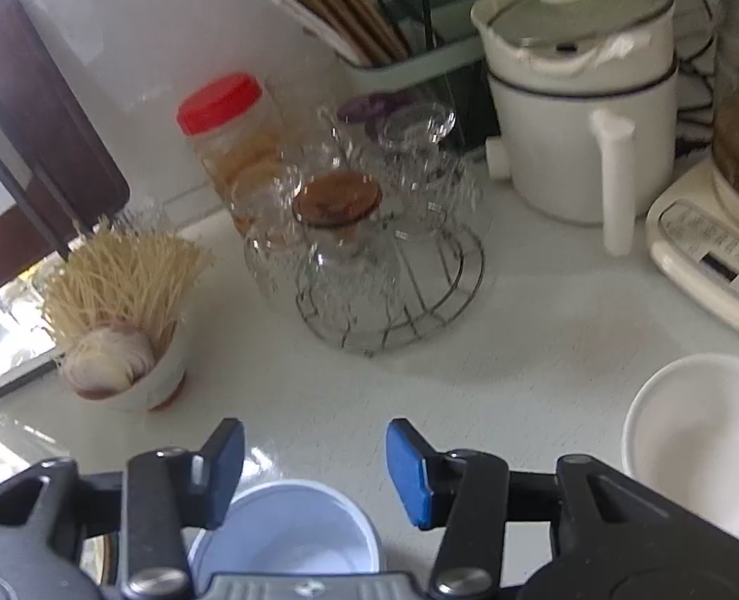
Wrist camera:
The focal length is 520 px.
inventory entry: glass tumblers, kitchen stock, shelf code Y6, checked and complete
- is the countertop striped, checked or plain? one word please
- plain
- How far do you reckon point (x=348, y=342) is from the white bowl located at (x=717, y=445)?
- 29.4 cm
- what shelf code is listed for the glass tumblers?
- shelf code Y6
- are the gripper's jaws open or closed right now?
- they're open
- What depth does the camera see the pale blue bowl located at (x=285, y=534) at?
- 31.8 cm
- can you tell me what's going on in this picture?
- a gripper with blue-tipped fingers is over a white kitchen counter with bowls, a wire rack of glasses, a red-lidded jar and a white electric pot.
